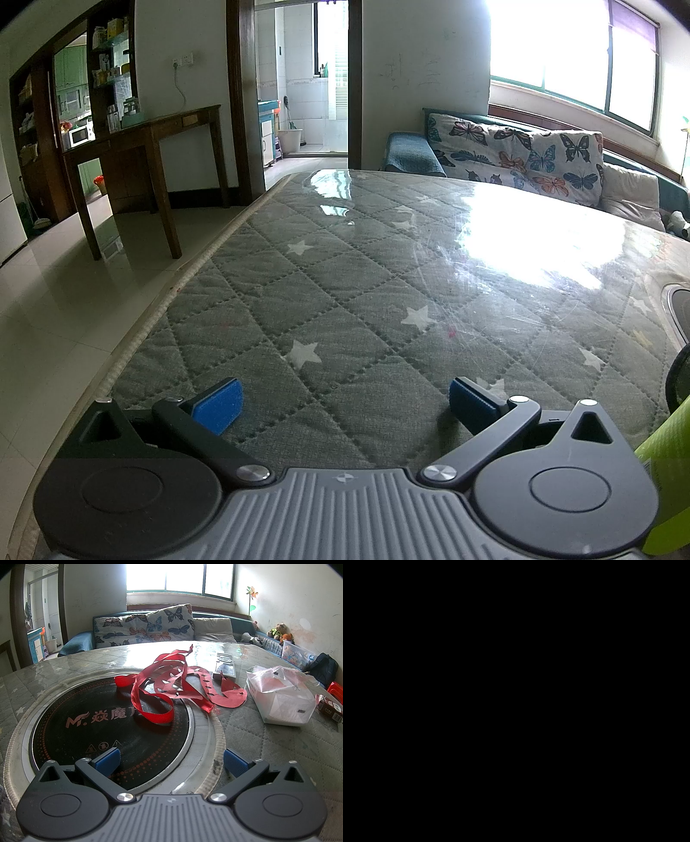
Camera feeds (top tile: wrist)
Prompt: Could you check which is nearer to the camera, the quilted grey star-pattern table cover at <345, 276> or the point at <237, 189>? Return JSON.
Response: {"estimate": "quilted grey star-pattern table cover at <345, 276>"}

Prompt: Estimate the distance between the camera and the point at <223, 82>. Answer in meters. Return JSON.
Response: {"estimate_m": 1.60}

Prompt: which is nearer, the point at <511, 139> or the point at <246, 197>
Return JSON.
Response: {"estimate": "point at <511, 139>"}

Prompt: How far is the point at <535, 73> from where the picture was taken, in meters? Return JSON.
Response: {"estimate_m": 1.78}

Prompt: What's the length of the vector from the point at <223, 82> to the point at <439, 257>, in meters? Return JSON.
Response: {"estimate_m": 2.13}

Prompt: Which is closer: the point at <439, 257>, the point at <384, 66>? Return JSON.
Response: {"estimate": "point at <439, 257>"}

